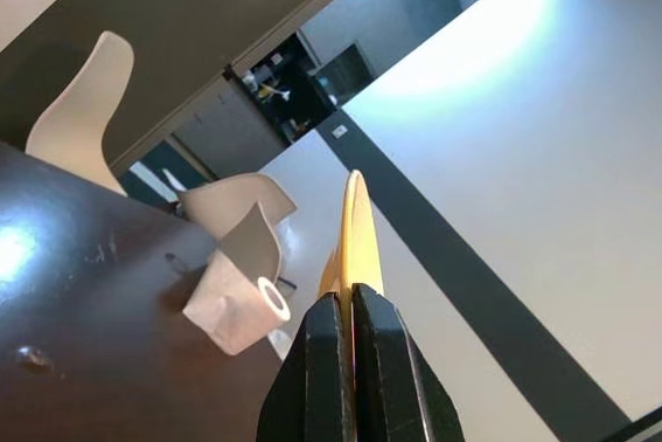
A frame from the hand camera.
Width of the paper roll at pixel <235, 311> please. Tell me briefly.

Around 115 mm, I'd say.

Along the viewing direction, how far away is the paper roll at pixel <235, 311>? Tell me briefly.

Depth: 628 mm.

